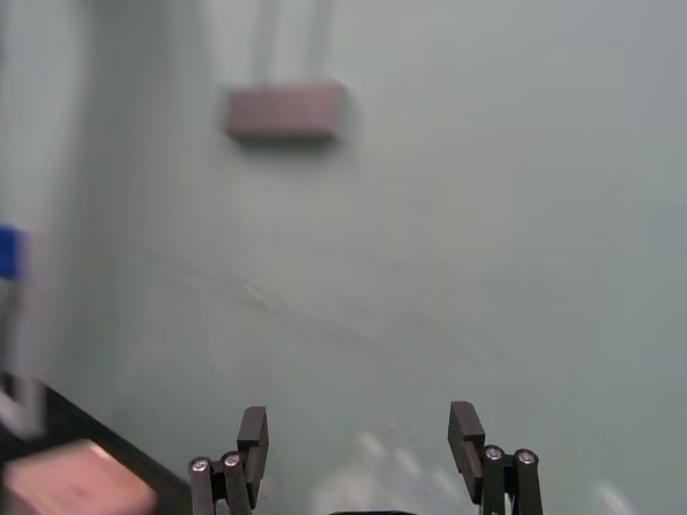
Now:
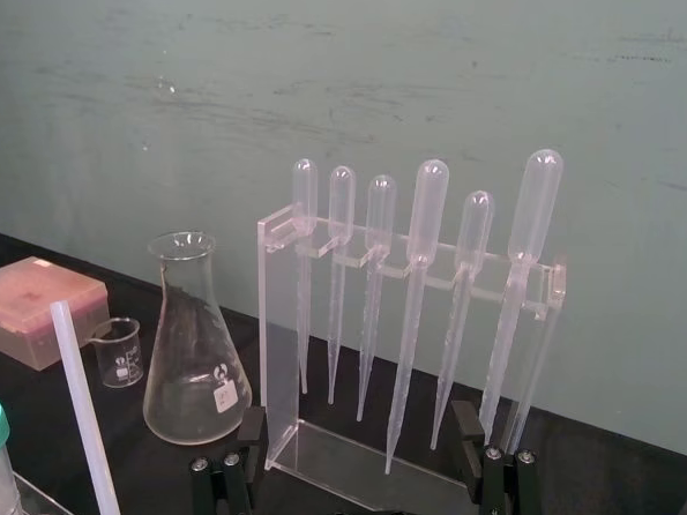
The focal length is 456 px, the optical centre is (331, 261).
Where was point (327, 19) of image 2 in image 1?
[404, 261]
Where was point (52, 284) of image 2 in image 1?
[103, 480]
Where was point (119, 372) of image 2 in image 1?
out of view
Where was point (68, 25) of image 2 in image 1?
[186, 229]
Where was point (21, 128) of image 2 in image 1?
[120, 299]
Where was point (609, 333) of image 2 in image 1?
out of view
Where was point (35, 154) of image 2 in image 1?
[124, 322]
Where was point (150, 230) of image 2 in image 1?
[203, 414]
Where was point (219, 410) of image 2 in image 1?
out of view
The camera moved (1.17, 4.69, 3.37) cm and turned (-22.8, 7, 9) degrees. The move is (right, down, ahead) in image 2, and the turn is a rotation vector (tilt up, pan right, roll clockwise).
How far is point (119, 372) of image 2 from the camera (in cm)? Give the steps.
Match in image 1: out of view, so can't triangulate
Estimated depth ≈ 38.8 cm
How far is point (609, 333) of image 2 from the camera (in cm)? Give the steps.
Match in image 1: out of view, so can't triangulate
Estimated depth ≈ 59.2 cm
